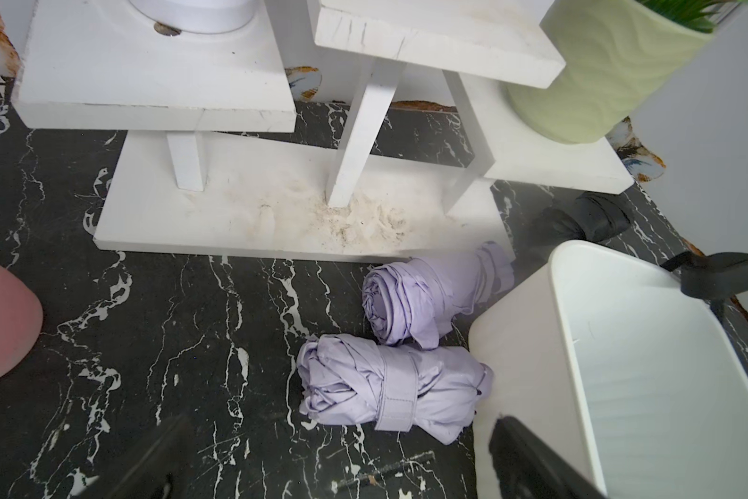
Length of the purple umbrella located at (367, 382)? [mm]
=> 150 millimeters.
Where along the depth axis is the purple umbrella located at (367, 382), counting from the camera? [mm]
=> 243 millimeters.
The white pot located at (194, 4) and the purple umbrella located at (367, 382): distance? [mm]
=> 269 millimeters.
